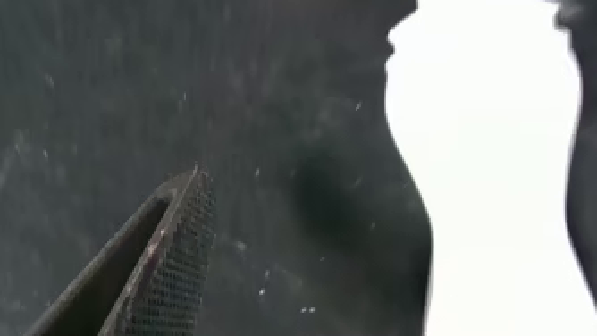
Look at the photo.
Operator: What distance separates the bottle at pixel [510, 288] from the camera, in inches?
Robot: 5.0
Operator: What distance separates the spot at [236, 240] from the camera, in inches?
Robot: 6.7
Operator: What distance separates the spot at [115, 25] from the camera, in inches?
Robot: 6.1
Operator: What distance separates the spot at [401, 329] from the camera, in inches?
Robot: 6.7
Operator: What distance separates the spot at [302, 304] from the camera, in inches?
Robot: 6.8
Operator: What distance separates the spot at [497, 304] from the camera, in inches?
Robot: 5.0
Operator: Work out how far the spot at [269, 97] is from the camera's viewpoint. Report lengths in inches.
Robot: 6.1
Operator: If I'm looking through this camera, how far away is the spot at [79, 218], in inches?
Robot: 6.9
